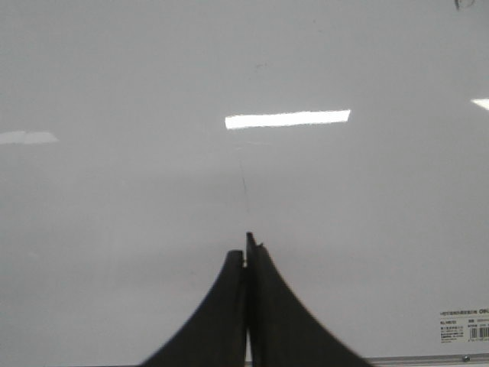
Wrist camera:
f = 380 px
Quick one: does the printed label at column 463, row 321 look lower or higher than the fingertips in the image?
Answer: In the image, the printed label at column 463, row 321 appears lower than the fingertips.
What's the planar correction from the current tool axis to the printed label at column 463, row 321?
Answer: Move 0.183 metres right and 0.158 metres down.
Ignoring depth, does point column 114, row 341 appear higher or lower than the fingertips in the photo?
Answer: In the photo, point column 114, row 341 appears lower than the fingertips.
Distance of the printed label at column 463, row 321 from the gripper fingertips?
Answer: It measures 0.290 metres.
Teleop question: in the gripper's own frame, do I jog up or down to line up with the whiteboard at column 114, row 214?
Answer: Move down.
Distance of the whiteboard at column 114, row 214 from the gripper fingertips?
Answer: It measures 0.237 metres.
